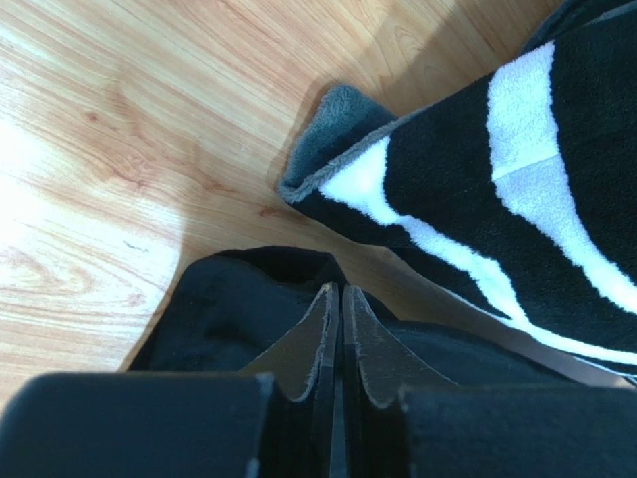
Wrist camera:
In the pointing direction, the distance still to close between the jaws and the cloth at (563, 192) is 62 millimetres.
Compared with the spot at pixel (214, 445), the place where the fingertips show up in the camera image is higher.
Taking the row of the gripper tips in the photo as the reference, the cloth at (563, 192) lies above it.
